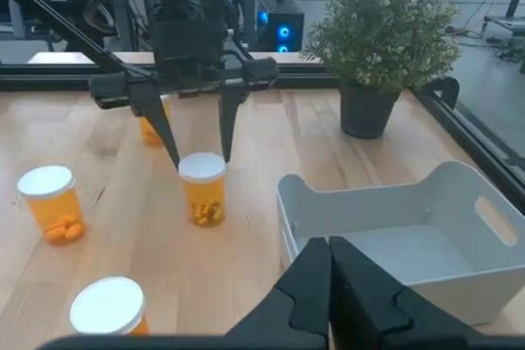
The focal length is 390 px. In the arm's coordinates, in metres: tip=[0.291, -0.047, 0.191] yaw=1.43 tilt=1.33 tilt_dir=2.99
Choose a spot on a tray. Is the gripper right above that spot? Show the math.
Tray: pixel (415, 224)
Where the gripper would land: below the image
Error right in the image ≈ 0.141 m
Error up in the image ≈ 0.252 m
Image right, in the arm's axes = (cos(yaw), sin(yaw)) = (cos(1.43), sin(1.43)) = (0.140, 0.990)
Image up, in the arm's axes = (-sin(yaw), cos(yaw)) = (-0.990, 0.140)
Move = error right × image right + error up × image up = 0.141 × (0.140, 0.990) + 0.252 × (-0.990, 0.140) = (-0.230, 0.175) m
New position = tip + move = (0.291, -0.047) + (-0.230, 0.175) = (0.061, 0.128) m
Length of the move = √((-0.230)² + 0.175²) = 0.289 m
Lined up (within 0.02 m)? 0.289 ≥ 0.02, so no
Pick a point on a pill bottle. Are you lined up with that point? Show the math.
Pill bottle: pixel (47, 182)
Where the gripper would land: below the image
Error right in the image ≈ -0.218 m
Error up in the image ≈ 0.219 m
Image right, in the arm's axes = (cos(yaw), sin(yaw)) = (cos(1.43), sin(1.43)) = (0.140, 0.990)
Image up, in the arm's axes = (-sin(yaw), cos(yaw)) = (-0.990, 0.140)
Move = error right × image right + error up × image up = -0.218 × (0.140, 0.990) + 0.219 × (-0.990, 0.140) = (-0.247, -0.185) m
New position = tip + move = (0.291, -0.047) + (-0.247, -0.185) = (0.044, -0.232) m
Length of the move = √((-0.247)² + (-0.185)²) = 0.309 m
Lined up (within 0.02 m)? 0.309 ≥ 0.02, so no
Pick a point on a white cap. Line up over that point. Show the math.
White cap: pixel (109, 304)
Where the gripper would land: below the image
Error right in the image ≈ -0.117 m
Error up in the image ≈ 0.090 m
Image right, in the arm's axes = (cos(yaw), sin(yaw)) = (cos(1.43), sin(1.43)) = (0.140, 0.990)
Image up, in the arm's axes = (-sin(yaw), cos(yaw)) = (-0.990, 0.140)
Move = error right × image right + error up × image up = -0.117 × (0.140, 0.990) + 0.090 × (-0.990, 0.140) = (-0.105, -0.103) m
New position = tip + move = (0.291, -0.047) + (-0.105, -0.103) = (0.186, -0.150) m
Length of the move = √((-0.105)² + (-0.103)²) = 0.147 m
Lined up already (within 0.02 m)? 0.147 ≥ 0.02, so no
